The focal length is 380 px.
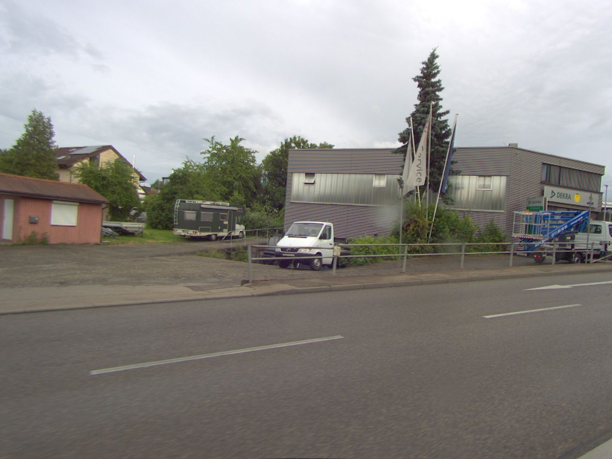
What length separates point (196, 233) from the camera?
2804 cm

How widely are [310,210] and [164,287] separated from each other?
77.1ft

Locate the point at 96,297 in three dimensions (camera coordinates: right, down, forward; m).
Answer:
(-3.97, 1.23, 7.16)

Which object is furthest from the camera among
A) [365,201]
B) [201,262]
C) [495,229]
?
[365,201]

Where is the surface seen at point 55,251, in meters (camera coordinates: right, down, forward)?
(-10.25, 0.88, 15.42)

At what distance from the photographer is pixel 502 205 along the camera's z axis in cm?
2612

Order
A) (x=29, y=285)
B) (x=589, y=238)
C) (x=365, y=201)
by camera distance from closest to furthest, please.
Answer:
(x=29, y=285) < (x=589, y=238) < (x=365, y=201)

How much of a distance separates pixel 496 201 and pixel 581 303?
67.0ft

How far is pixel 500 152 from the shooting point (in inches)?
1030

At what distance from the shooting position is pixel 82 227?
20984 millimetres

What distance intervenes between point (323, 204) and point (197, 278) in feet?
69.7

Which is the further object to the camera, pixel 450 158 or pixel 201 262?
pixel 450 158

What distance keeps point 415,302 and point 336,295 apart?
5.30 ft

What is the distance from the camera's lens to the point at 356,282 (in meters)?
9.48

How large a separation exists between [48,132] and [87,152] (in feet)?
23.2

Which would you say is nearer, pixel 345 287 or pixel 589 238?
pixel 345 287

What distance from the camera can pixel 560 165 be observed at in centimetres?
2825

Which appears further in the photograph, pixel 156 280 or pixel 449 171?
pixel 449 171

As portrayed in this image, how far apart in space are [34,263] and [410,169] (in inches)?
658

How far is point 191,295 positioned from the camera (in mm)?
7553

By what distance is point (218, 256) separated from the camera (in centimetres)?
1899

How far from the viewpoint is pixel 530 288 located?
31.2 ft

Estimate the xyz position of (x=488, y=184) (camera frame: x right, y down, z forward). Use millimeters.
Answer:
(12822, -3069, 26514)
